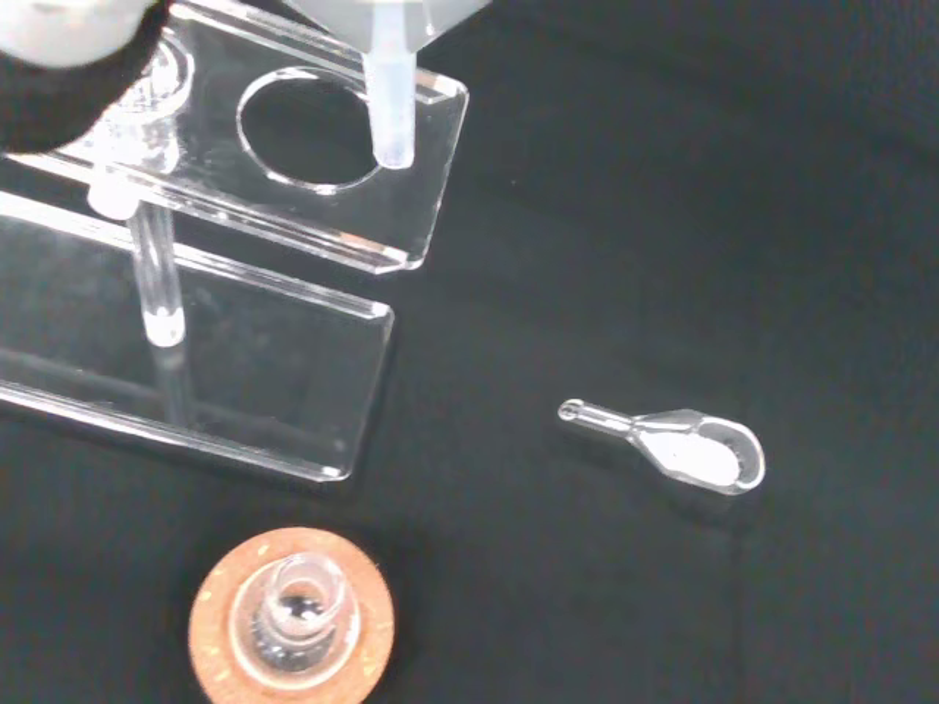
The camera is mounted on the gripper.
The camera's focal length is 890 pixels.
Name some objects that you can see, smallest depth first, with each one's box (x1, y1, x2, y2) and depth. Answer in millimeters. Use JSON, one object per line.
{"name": "clear acrylic stand", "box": [13, 0, 468, 273], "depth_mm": 273}
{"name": "clear glass tube", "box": [128, 202, 185, 348], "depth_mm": 342}
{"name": "clear glass tube", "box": [230, 553, 361, 691], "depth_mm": 347}
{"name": "clear acrylic stand", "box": [0, 192, 393, 481], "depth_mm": 421}

